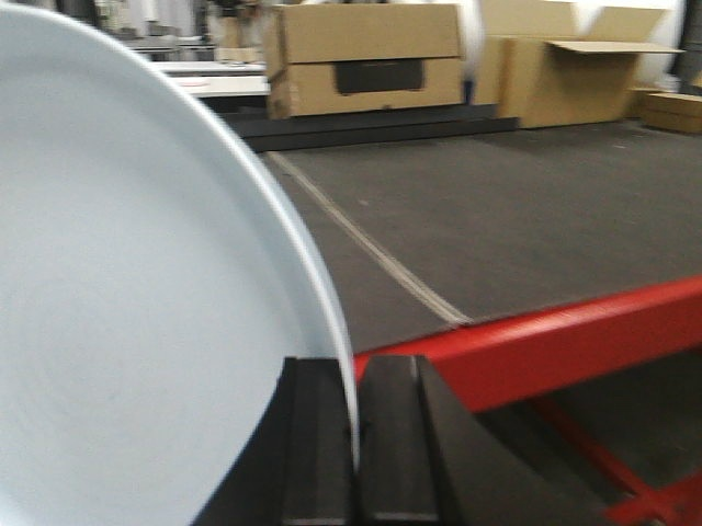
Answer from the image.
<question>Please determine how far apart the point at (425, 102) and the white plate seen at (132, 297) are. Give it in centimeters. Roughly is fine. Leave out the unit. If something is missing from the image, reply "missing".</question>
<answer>155</answer>
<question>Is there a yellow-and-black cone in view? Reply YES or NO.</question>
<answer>NO</answer>
